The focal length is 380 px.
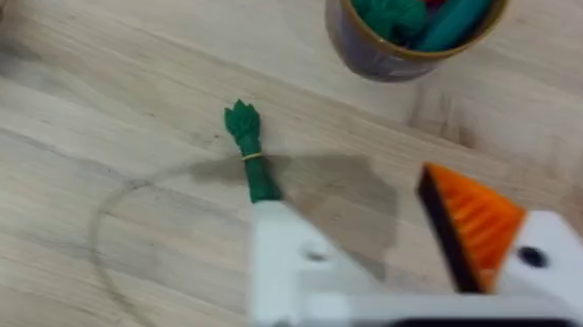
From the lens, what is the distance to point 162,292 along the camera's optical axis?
0.369m

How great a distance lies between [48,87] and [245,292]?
28.1cm

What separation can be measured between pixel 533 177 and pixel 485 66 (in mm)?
125

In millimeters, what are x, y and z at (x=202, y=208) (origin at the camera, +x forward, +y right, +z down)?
(375, -87, 45)

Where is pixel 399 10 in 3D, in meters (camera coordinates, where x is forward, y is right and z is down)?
(0.309, 0.089, -0.125)

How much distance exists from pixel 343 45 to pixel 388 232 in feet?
0.624

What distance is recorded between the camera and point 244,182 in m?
0.378

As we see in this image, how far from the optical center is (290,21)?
0.388 metres

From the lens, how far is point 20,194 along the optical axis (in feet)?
1.213

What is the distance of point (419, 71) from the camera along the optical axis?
1.144 ft

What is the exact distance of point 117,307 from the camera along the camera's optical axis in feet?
1.204

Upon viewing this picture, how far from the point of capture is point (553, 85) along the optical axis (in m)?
0.396

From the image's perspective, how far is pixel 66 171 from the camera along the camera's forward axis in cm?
37.2

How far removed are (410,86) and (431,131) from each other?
0.166 ft

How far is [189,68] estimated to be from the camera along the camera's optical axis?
15.03 inches

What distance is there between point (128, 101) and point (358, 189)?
24.5 centimetres

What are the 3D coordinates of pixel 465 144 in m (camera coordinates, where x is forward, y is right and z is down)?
(0.388, 0.178, -0.020)

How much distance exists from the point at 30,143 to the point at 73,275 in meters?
0.136
